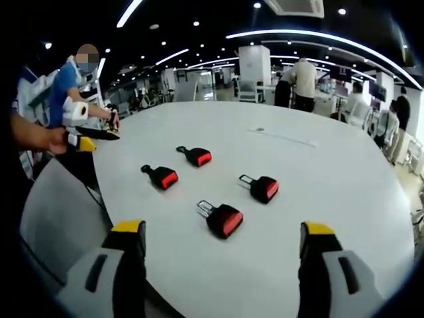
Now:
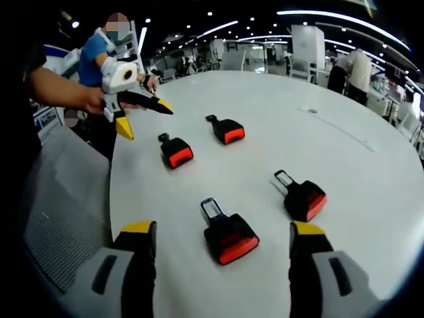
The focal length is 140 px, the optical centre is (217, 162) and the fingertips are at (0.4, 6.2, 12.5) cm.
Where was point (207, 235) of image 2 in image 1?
[208, 222]
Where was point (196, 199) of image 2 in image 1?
[189, 206]
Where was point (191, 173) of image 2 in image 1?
[179, 190]
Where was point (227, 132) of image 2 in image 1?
[199, 157]
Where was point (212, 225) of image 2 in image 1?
[209, 215]
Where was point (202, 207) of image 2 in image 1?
[198, 206]
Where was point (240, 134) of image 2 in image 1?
[208, 157]
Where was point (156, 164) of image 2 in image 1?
[148, 189]
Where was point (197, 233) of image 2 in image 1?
[197, 224]
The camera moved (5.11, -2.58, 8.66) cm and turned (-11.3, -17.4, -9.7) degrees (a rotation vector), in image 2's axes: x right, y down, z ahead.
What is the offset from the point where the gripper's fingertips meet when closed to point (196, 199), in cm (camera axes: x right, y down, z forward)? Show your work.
Match in image 1: (189, 206)
Lens distortion: small
Corrected for the turn = (189, 206) rotated by (11.3, 17.4, 9.7) degrees = (228, 175)
Shift in x = 228 - 196 = 32 px
Pixels from centre = 228 - 217 = 11 px
Depth = (focal length * move right - pixels from centre * move ahead) / shift = (140 * 5.11 - 11 * 8.66) / 32 = (715.4 - 95.26) / 32 = 620.14 / 32 = 19.4 cm
Right of the camera: about -3.0 cm
Down from the camera: about 5.4 cm
From the fingertips = (right, down, depth) - fingertips = (-3.0, 5.4, 19.4) - (0.4, 6.2, 12.5) = (-3.4, -0.8, 6.9) cm
Would the fingertips close on that exact spot? no
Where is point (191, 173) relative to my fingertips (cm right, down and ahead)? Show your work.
Match in image 1: (179, 190)
Lens distortion: too large to triangulate
Estimated depth: about 23.7 cm
Right of the camera: about -4.3 cm
Down from the camera: about 2.0 cm
From the fingertips = (right, down, depth) - fingertips = (-4.3, 2.0, 23.7) - (0.4, 6.2, 12.5) = (-4.7, -4.2, 11.2) cm
Would the fingertips close on that exact spot? no
